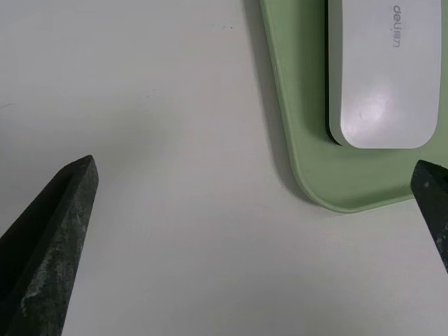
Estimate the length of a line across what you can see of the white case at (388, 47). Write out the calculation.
Real span ≈ 6.2 cm
Opposite edges: (329, 47), (441, 47)
Apparent span = 441 − 329 = 112 px
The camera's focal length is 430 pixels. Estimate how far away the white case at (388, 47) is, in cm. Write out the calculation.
Depth = focal length × real span ÷ apparent span = 430 × 6.2 ÷ 112 = 23.8 cm
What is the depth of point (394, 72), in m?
0.227
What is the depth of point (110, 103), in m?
0.231
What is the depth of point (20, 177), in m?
0.223
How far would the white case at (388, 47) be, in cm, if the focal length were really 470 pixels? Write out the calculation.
Depth = focal length × real span ÷ apparent span = 470 × 6.2 ÷ 112 = 26.0 cm
